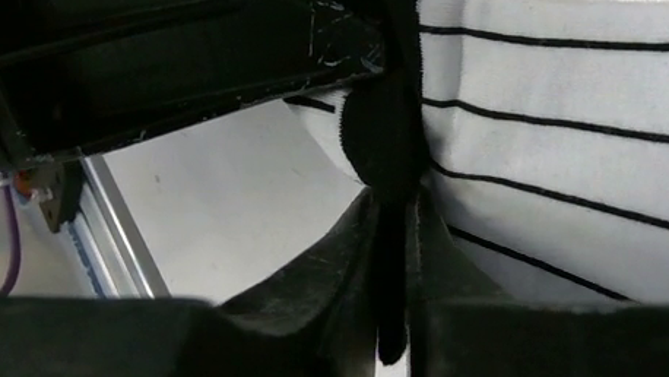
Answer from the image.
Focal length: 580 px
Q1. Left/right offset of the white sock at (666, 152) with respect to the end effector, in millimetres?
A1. Probably 52 millimetres to the right.

